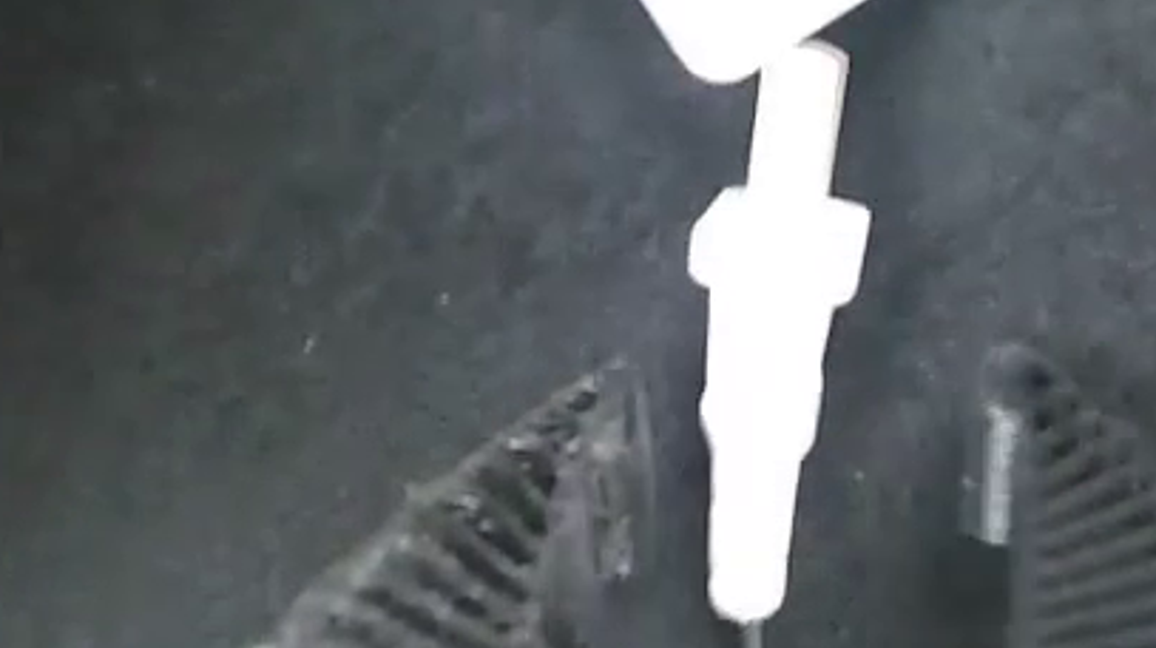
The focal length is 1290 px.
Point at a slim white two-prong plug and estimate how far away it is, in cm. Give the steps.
Position in the image: (776, 328)
Edges: (707, 574), (821, 43)
Size in pixels = √((821 - 707)² + (574 - 43)²) = 543 px
Physical size ≈ 5.5 cm
Depth = focal length × physical size / size in pixels = 1290 × 5.5 / 543 = 13.1 cm
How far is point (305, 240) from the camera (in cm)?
12.7
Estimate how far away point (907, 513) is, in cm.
13.5
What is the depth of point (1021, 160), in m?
0.129
